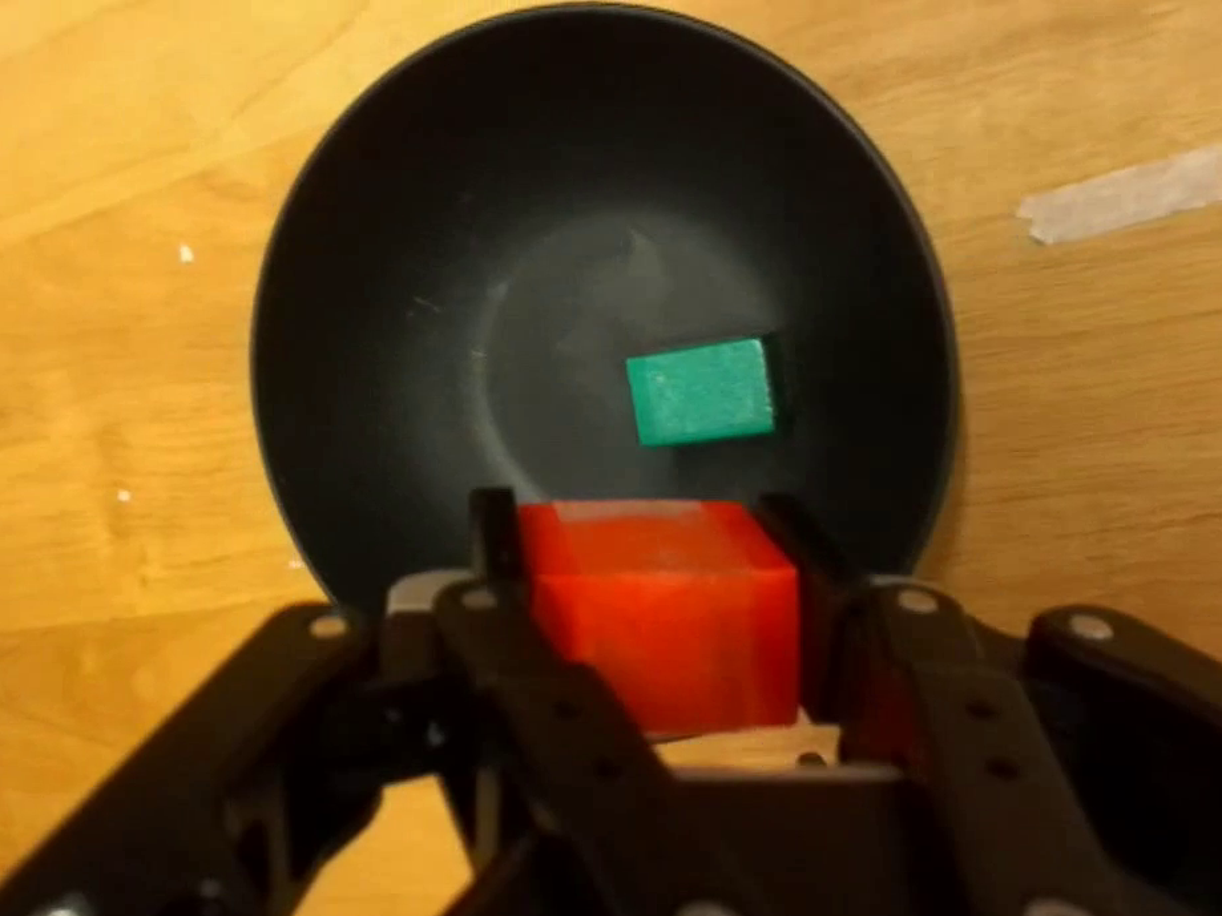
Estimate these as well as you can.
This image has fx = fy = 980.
- How long would the green block seen at (706, 394) be if I held it up to a ruler?
- Approx. 1.4 in
- Give the depth of the red-orange block seen at (678, 637) relative to the camera.
- Approx. 5.3 in
- Give me the width of the green block seen at (706, 394), please.
- Approx. 1.0 in
- At what distance from the camera does the green block seen at (706, 394) appear?
- Approx. 10.0 in
